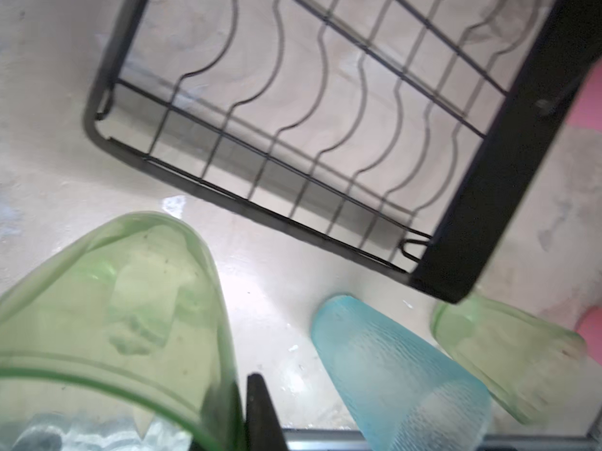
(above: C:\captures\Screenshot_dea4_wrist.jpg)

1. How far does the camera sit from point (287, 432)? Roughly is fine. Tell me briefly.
Around 338 mm.
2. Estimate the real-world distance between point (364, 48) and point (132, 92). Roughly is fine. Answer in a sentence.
I'd say 162 mm.
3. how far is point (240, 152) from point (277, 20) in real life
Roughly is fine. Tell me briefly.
85 mm or so.
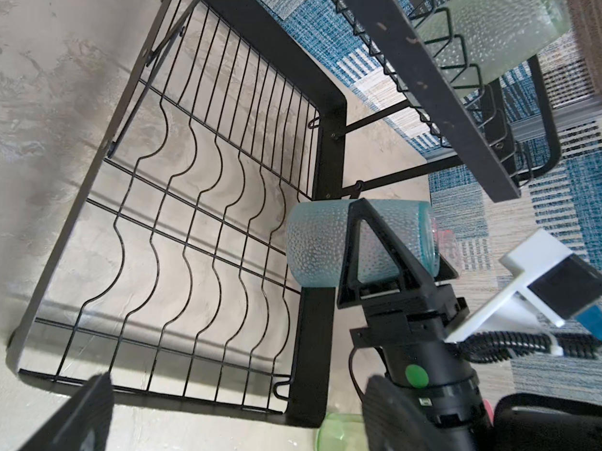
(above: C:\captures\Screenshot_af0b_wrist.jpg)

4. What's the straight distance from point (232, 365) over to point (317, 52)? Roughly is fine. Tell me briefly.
Roughly 537 mm.
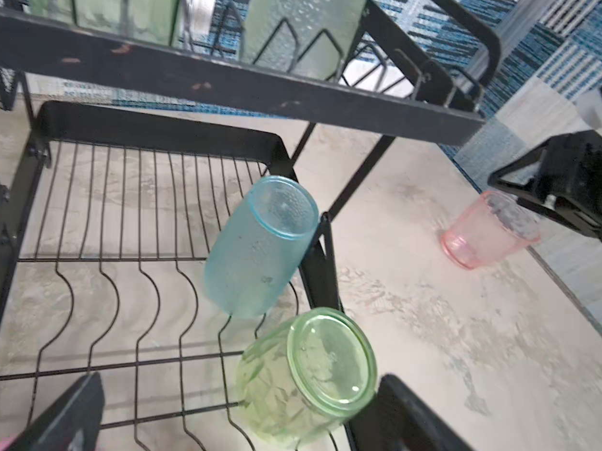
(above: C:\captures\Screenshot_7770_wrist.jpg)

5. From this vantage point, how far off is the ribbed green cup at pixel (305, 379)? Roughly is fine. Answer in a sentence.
It's 211 mm away.
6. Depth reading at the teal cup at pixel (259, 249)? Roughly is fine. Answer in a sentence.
I'd say 243 mm.
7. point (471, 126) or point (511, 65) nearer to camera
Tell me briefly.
Closer: point (471, 126)
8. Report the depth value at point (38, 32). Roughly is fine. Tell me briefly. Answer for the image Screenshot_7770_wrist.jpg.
Roughly 85 mm.
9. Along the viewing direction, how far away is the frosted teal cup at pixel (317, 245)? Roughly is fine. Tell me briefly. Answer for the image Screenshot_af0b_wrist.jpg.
Depth: 299 mm.
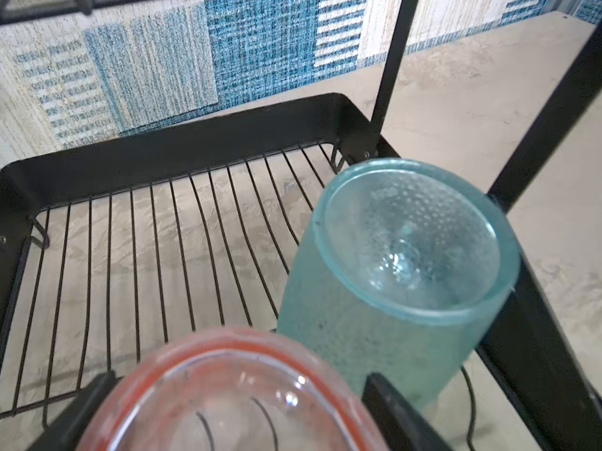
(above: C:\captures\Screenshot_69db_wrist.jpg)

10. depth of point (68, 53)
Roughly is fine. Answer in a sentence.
That's 280 mm.
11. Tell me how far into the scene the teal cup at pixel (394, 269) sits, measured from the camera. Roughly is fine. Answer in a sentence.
I'd say 99 mm.
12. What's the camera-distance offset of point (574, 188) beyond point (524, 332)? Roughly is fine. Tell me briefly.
Approximately 157 mm.
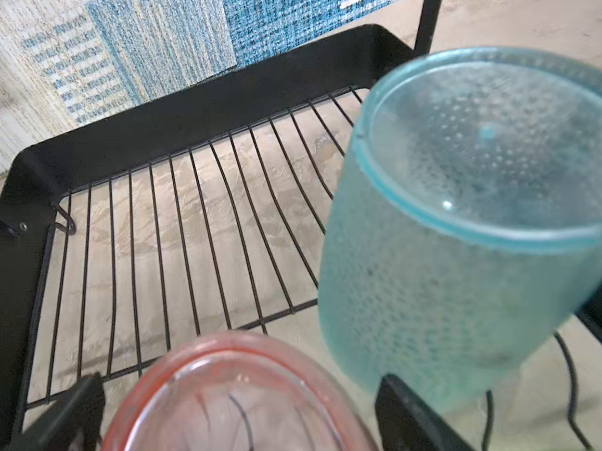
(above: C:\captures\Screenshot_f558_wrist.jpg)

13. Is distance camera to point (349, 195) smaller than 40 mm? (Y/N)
N.
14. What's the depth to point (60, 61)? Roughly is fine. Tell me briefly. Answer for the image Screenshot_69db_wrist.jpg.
Depth: 280 mm.
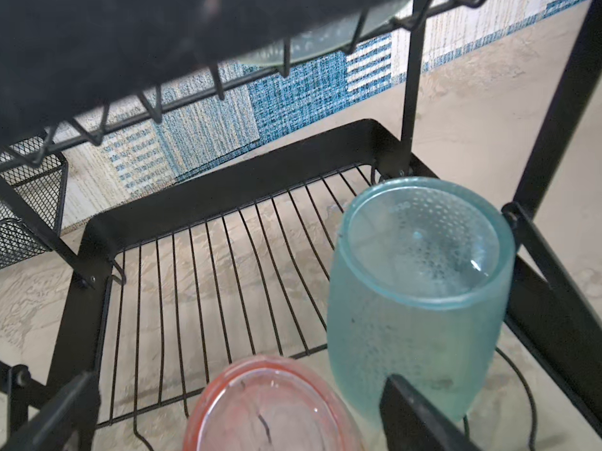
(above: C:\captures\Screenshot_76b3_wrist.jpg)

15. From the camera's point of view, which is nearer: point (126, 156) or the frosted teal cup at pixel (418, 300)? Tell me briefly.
The frosted teal cup at pixel (418, 300).
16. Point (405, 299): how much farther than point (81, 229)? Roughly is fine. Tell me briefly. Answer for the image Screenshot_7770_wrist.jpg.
168 mm, approximately.
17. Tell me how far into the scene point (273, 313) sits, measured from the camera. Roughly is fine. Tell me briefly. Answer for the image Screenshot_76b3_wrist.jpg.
Looks like 255 mm.
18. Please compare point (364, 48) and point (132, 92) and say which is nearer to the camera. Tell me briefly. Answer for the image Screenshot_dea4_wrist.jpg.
Point (132, 92), I think.
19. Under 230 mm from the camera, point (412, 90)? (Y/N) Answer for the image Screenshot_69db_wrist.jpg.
N.
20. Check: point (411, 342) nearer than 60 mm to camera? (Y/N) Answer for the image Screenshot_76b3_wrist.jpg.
N.
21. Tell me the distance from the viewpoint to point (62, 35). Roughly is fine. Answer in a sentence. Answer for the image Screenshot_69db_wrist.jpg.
It's roughly 269 mm from the lens.
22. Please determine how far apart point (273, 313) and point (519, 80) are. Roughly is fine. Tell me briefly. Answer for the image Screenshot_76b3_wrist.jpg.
Roughly 395 mm.
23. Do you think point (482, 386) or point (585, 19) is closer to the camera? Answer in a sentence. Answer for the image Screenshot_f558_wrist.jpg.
Point (482, 386) is closer to the camera.
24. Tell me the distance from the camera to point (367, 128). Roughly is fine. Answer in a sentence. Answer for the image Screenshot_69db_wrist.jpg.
I'd say 254 mm.
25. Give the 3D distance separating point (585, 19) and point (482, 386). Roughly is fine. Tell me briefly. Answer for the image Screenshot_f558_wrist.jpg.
Close to 361 mm.
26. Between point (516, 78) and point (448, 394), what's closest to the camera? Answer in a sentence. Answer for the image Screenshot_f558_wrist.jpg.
Point (516, 78) is the nearer one.
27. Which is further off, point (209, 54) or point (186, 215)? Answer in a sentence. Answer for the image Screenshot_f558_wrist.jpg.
Point (209, 54) lies farther out.
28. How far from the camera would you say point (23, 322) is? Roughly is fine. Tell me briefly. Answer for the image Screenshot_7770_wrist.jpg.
Roughly 219 mm from the viewpoint.
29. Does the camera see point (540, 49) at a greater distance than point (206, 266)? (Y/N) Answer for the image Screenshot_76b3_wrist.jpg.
Y.
